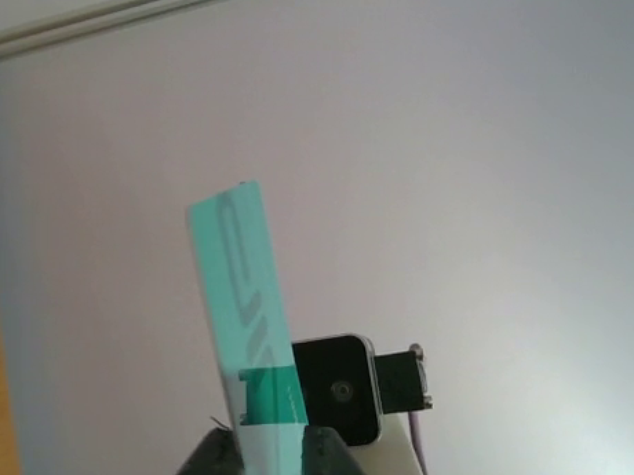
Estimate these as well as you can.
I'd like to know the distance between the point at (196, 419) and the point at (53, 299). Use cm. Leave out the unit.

25.6

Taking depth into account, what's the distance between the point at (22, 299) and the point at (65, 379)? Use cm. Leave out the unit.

12.6

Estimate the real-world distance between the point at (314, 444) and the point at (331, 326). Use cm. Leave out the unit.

62.1

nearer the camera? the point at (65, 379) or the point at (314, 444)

point at (314, 444)

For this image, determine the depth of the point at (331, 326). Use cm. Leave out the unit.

69.9

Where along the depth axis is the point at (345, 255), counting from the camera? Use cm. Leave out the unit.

71.2

